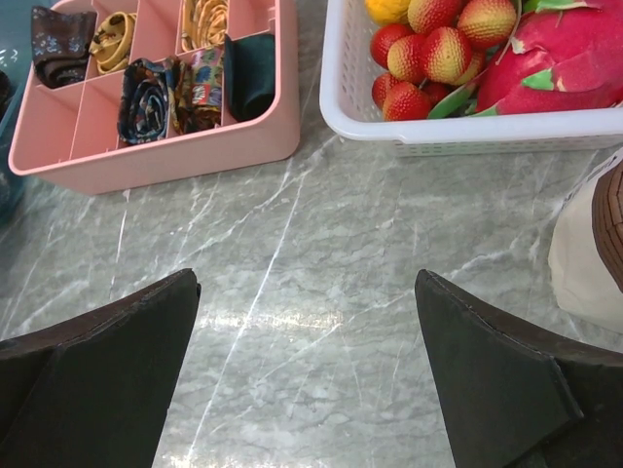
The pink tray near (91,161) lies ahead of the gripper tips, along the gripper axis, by 0.205 m.
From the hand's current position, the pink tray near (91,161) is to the left.
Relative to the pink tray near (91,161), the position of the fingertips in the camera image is lower.
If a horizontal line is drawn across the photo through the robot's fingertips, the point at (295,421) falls below it.
